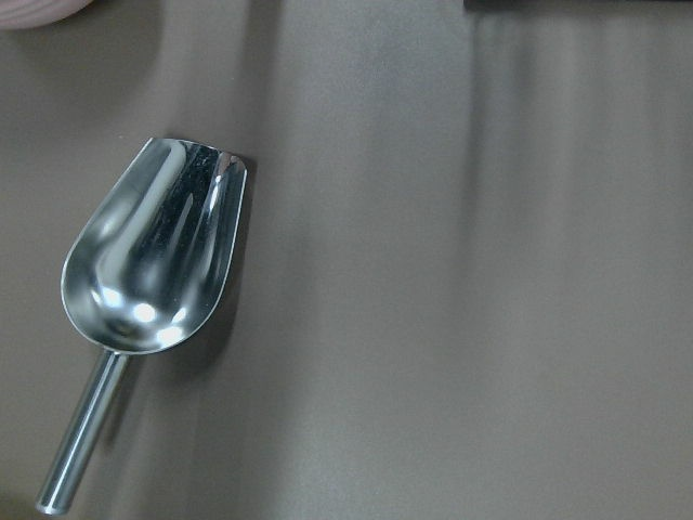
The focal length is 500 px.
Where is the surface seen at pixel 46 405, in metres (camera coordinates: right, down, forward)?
(-0.204, 0.100, 0.337)

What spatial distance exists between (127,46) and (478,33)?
251 millimetres

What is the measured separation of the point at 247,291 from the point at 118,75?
0.181 meters

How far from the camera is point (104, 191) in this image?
35.0cm

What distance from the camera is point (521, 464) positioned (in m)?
0.330

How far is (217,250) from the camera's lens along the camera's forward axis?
32.6 centimetres

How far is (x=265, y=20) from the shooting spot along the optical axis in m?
0.358

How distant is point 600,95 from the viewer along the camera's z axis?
1.150 feet

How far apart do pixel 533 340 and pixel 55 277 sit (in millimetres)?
329

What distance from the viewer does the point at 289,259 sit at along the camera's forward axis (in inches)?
13.54

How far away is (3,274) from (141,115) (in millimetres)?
146

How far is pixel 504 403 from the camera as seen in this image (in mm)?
334

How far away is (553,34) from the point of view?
355 millimetres

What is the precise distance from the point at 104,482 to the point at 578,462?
31.5cm

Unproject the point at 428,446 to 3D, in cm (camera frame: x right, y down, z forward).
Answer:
(5.3, 12.5, 33.2)

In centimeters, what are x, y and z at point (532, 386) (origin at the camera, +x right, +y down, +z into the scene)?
(12.3, 8.5, 33.5)

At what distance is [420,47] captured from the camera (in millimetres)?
355

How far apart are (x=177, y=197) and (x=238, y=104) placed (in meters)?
0.083
